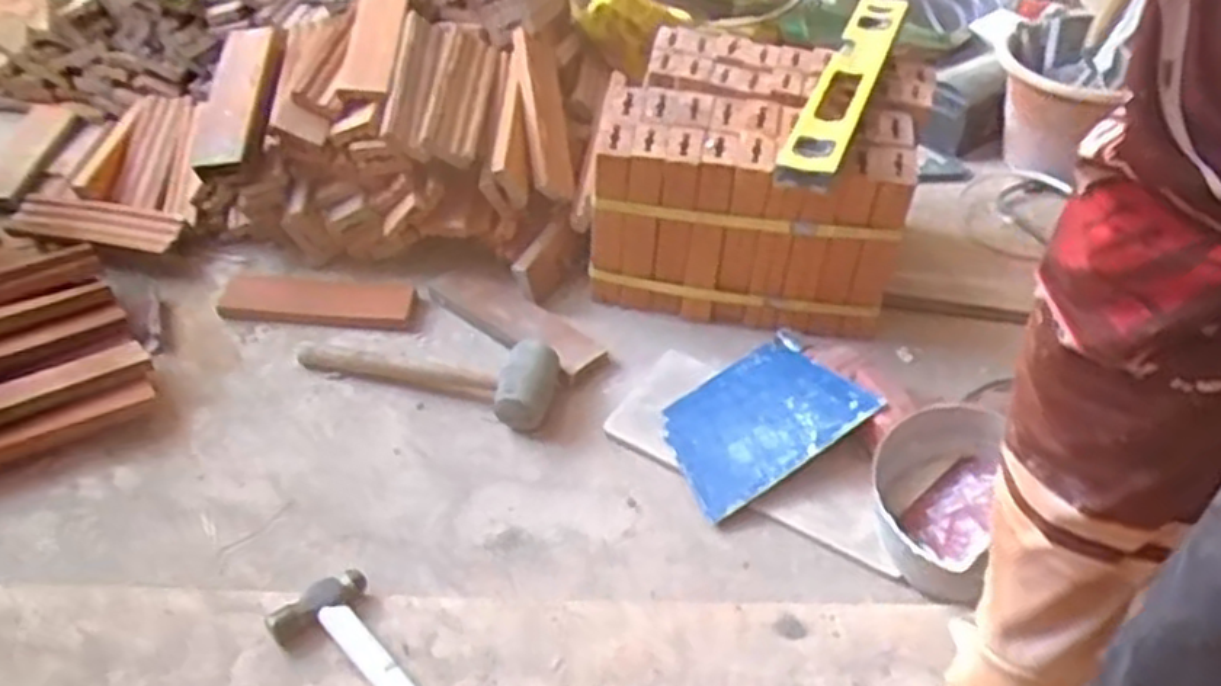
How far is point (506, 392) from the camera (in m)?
1.103
